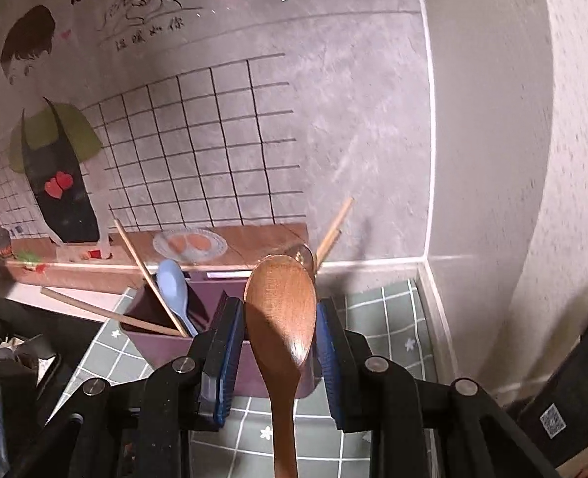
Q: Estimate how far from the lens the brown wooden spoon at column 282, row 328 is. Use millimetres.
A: Approximately 113 millimetres.
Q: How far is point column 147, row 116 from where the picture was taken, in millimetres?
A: Approximately 309 millimetres.
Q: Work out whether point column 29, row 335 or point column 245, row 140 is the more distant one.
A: Point column 29, row 335.
